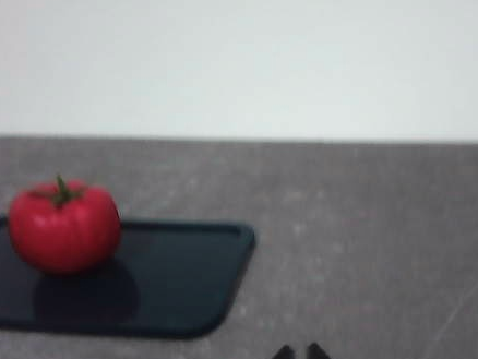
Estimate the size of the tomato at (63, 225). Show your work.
Real span: about 7.6 cm
Edges: (47, 183), (81, 270)
Span in the image = sqrt((81 - 47)^2 + (270 - 183)^2) = 93 px
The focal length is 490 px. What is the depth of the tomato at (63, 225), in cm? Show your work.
Distance from the camera = focal length * real span / span in the image = 490 * 7.6 / 93 = 40.0 cm
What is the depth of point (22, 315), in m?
0.347
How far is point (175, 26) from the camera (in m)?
0.652
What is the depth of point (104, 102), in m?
0.711
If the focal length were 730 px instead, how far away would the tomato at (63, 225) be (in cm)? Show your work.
Distance from the camera = focal length * real span / span in the image = 730 * 7.6 / 93 = 59.7 cm
